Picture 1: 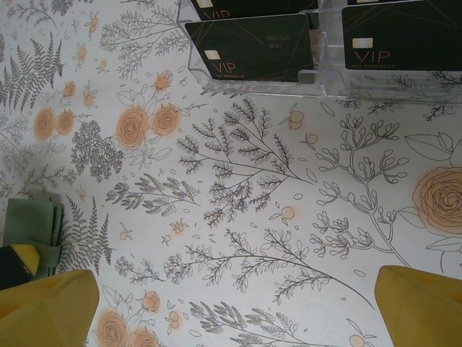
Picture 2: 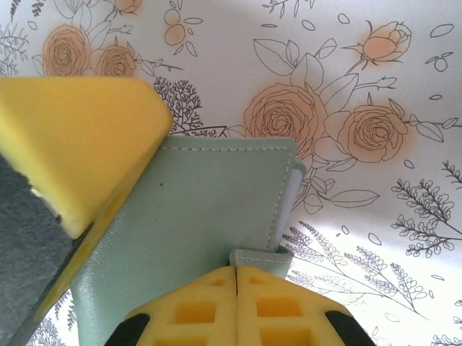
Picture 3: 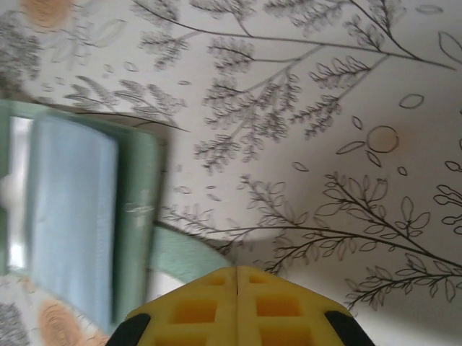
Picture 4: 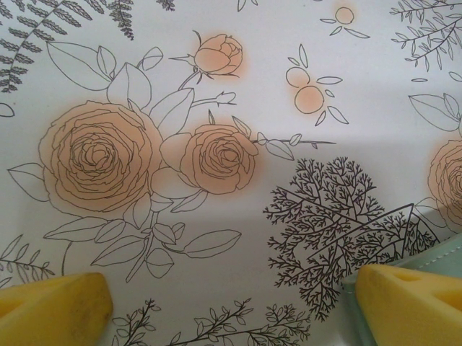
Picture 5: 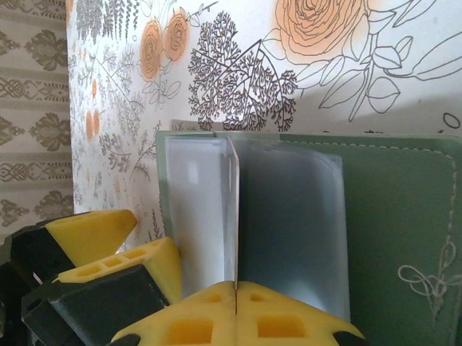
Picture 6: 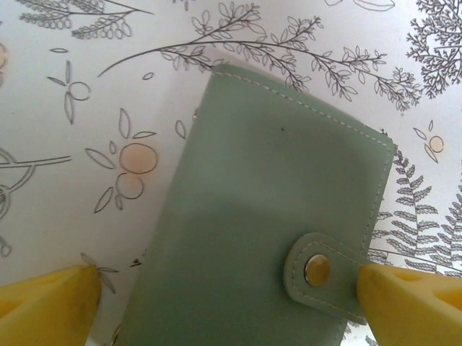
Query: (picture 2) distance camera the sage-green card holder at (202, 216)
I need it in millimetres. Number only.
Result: 97
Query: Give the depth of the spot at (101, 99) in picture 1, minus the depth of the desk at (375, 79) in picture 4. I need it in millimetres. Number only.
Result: 182
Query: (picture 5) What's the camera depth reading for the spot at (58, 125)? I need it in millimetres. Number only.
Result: 567
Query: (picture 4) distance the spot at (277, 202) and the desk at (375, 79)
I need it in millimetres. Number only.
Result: 68
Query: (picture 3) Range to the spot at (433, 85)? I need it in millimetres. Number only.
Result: 83
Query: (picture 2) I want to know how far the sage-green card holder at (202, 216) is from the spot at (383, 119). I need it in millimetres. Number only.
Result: 91
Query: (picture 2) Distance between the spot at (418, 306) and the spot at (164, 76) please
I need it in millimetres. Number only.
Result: 170
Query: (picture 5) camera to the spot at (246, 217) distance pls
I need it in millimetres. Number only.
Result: 128
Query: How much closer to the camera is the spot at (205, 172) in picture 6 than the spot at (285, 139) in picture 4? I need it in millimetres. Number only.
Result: 22
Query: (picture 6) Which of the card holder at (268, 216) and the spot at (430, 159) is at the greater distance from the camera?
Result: spot at (430, 159)
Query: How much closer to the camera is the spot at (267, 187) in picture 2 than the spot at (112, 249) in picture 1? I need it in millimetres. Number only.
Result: 169
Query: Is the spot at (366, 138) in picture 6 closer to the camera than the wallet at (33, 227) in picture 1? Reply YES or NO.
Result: YES
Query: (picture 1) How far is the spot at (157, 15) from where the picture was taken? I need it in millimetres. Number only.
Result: 276
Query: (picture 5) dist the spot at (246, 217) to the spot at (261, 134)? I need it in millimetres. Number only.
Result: 34
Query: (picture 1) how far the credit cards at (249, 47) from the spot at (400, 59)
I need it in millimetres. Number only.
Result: 93
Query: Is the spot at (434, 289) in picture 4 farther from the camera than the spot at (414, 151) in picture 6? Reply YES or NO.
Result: NO
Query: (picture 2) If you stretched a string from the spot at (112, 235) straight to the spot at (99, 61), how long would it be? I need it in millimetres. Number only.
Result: 128
